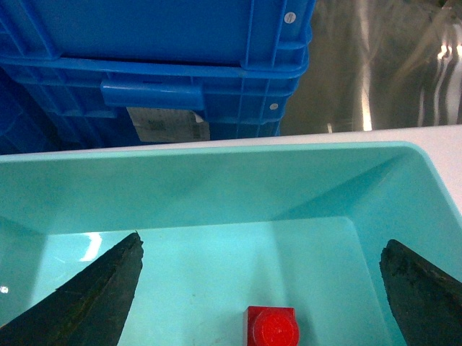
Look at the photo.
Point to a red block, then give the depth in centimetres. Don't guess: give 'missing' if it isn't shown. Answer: x=273, y=326, 16 cm
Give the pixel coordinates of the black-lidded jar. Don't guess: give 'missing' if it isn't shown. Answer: missing
